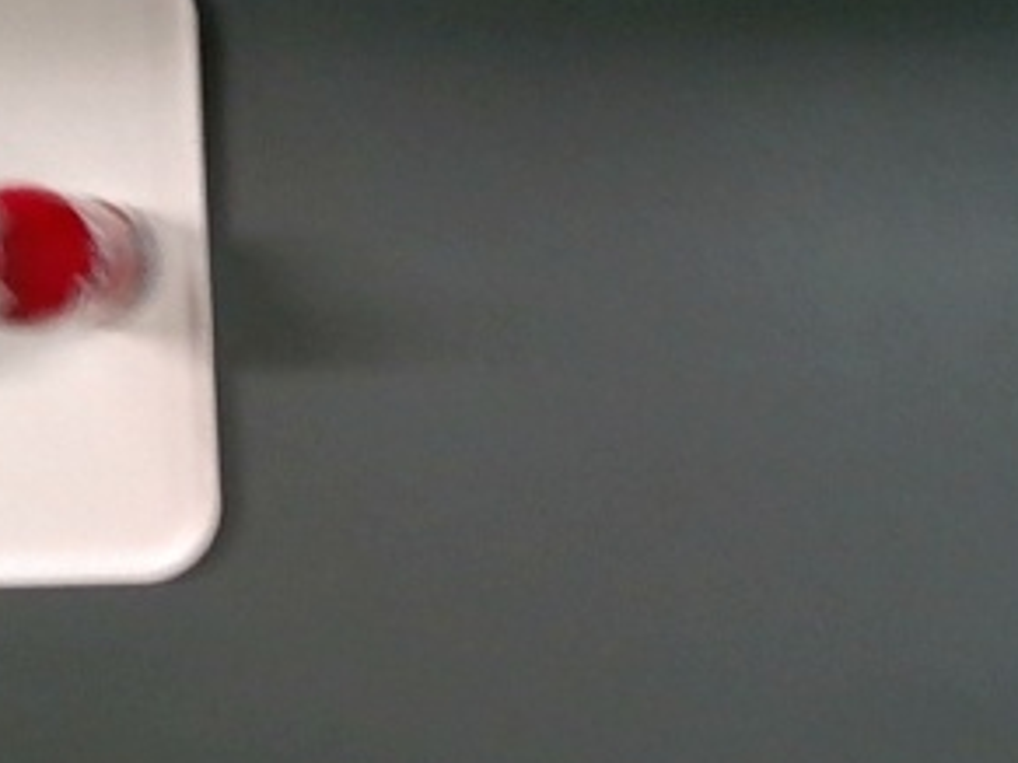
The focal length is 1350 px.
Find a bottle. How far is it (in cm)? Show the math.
Location: (19, 253)
Endpoints: (15, 187), (15, 323)
Span in pixels = 323 - 187 = 136 px
Real span ≈ 4.4 cm
Distance = focal length * real span / span in pixels = 1350 * 4.4 / 136 = 43.7 cm
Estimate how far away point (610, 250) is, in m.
0.564
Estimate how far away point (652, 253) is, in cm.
56.3
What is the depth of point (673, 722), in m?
0.572
